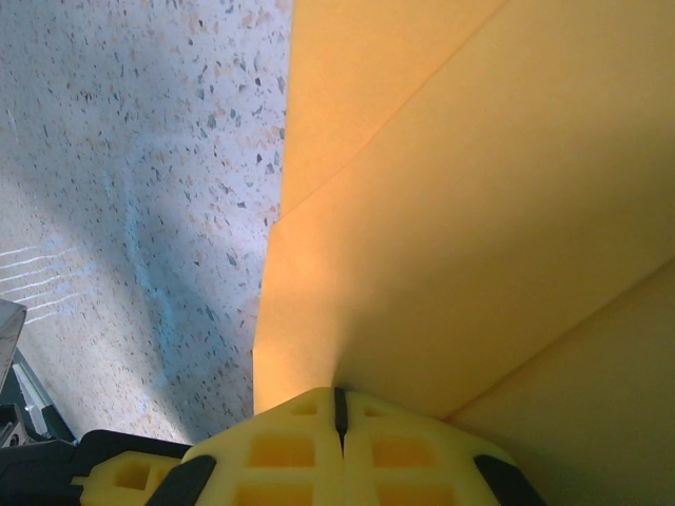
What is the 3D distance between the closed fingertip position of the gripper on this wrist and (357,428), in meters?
0.023

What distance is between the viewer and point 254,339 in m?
0.112

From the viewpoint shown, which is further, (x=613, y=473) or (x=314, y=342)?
(x=314, y=342)

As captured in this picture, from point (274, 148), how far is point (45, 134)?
0.165 m

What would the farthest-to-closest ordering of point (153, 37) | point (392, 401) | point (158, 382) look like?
point (158, 382) → point (153, 37) → point (392, 401)

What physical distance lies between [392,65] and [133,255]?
0.436 ft

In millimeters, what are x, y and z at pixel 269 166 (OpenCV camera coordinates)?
(-15, -20, 89)

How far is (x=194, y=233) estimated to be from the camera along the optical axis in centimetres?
12.0

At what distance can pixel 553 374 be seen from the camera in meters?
0.060

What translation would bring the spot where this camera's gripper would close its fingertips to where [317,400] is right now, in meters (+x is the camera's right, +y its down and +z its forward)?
(-0.006, -0.006, -0.010)

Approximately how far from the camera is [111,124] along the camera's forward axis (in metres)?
0.138

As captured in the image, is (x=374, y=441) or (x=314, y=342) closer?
(x=374, y=441)

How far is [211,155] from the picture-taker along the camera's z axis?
0.336 ft

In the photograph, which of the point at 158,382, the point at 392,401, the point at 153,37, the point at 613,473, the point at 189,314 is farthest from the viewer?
the point at 158,382

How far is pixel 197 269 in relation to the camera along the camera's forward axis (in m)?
0.125

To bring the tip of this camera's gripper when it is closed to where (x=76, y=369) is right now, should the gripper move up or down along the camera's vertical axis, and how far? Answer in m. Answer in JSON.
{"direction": "down", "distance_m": 0.048}

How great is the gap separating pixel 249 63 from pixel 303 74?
0.016 metres

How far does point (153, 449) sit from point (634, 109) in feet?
0.509

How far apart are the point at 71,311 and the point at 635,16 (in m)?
0.301

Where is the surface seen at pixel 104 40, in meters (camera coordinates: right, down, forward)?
(-0.071, -0.066, 0.124)

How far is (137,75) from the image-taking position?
0.382 ft

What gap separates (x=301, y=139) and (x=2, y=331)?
87 mm

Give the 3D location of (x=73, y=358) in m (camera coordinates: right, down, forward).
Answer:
(-0.194, 0.074, 0.298)

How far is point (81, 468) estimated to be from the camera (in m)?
0.122

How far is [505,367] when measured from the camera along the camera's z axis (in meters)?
0.065

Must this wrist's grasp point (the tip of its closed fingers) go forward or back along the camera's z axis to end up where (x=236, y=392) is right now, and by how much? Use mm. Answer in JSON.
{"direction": "forward", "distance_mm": 38}

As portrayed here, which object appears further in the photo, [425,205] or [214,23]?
[214,23]
